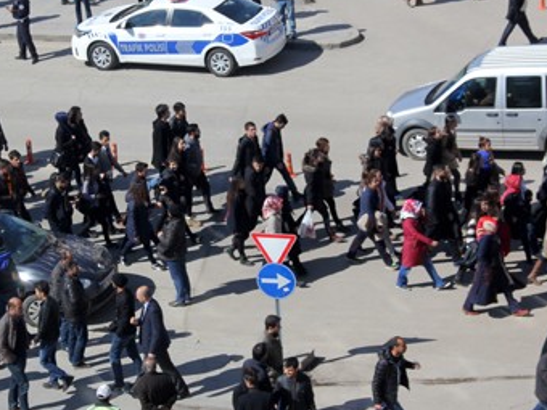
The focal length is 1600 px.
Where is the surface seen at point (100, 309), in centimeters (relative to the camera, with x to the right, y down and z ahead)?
(-225, 136, 2074)

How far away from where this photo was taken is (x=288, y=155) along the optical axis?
987 inches

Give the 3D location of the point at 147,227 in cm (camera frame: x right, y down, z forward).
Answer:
(-173, 31, 2188)

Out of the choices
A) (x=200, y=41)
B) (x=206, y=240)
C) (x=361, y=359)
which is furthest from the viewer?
(x=200, y=41)

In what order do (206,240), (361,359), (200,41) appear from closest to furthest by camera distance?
(361,359)
(206,240)
(200,41)

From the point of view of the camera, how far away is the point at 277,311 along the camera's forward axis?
18.4m

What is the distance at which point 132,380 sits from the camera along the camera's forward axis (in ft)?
62.9

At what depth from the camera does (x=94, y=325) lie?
2055 centimetres

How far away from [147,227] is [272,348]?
15.7 ft

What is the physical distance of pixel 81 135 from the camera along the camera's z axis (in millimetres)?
24190

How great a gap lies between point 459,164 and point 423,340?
4955mm

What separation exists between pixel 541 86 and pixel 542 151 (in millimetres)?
1102

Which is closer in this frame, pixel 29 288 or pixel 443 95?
pixel 29 288

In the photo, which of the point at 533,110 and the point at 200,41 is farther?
the point at 200,41

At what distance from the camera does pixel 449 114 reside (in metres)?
24.5

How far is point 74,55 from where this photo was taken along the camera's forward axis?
30.2m

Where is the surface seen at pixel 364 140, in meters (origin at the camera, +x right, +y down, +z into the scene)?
(1.47, -1.04, 25.78)

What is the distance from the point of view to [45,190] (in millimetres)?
23930

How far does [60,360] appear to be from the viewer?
1967 centimetres

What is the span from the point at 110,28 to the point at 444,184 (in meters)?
10.4

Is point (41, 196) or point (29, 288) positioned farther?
point (41, 196)

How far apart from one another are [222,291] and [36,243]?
2.57 meters

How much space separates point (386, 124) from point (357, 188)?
48.2 inches
